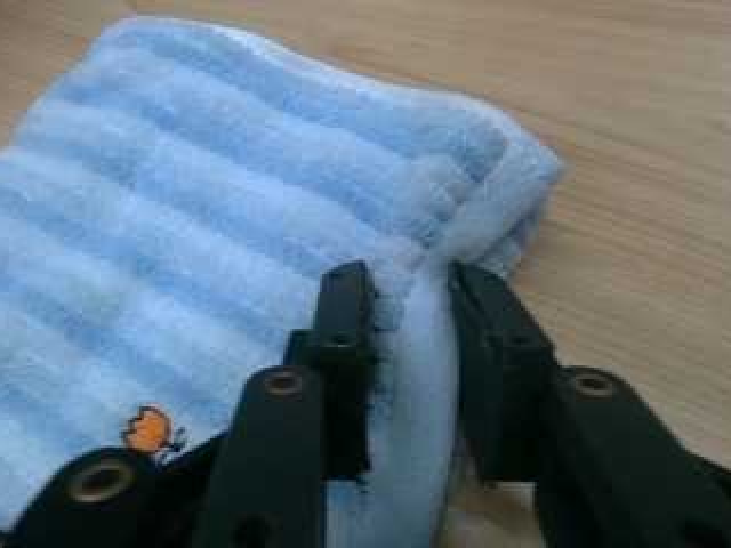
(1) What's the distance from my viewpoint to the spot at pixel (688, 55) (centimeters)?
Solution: 14.7cm or so.
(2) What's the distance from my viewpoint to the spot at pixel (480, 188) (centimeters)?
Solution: 9.2cm or so.
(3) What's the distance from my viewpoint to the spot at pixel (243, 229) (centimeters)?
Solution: 11.5cm or so.
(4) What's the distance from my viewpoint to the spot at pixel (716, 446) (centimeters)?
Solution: 9.7cm or so.
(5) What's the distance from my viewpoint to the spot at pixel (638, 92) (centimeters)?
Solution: 14.2cm or so.
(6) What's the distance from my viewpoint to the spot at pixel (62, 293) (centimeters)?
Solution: 11.0cm or so.
